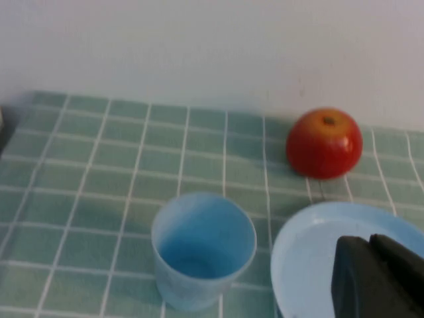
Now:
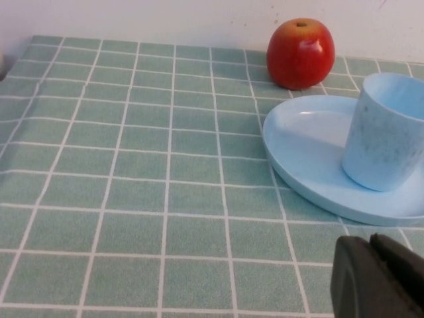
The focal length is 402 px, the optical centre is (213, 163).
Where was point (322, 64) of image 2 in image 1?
[348, 160]
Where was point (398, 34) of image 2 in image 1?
out of view
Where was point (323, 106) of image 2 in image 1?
[343, 213]
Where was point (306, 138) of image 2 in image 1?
[321, 261]
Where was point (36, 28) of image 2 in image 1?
[39, 83]
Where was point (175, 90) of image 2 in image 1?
[182, 178]
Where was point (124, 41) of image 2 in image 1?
[133, 100]
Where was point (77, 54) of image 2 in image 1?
[82, 122]
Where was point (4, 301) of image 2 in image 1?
out of view
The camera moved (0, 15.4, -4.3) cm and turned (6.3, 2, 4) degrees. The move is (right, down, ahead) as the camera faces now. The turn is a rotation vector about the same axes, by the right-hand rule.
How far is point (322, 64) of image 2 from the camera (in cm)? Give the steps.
In image 1: (348, 160)
Lens distortion: small
Without the rotation = (348, 160) rotated by (-6.3, -2, -4) degrees = (334, 195)
Disparity in y = 195 - 64 = 131 px
Pixels from centre = 195 - 163 = 32 px
Depth = (focal length * move down - pixels from centre * move ahead) / disparity = (402 * 15.4 - 32 * (-4.3)) / 131 = (6190.8 - (-137.6)) / 131 = 6328.4 / 131 = 48.3 cm
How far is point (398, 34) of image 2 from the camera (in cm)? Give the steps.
In image 1: out of view, so can't triangulate
Estimated depth ≈ 58.8 cm
